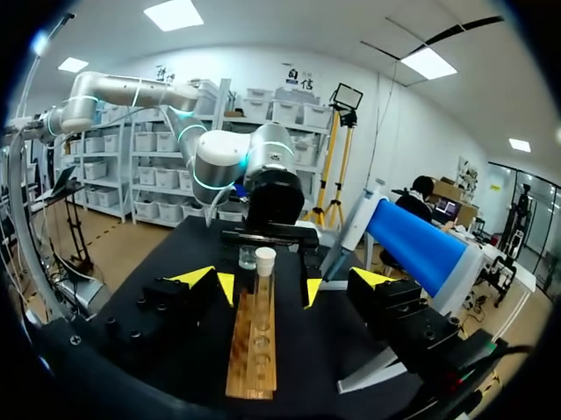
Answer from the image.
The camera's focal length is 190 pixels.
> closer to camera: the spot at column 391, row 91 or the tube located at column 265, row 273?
The tube located at column 265, row 273
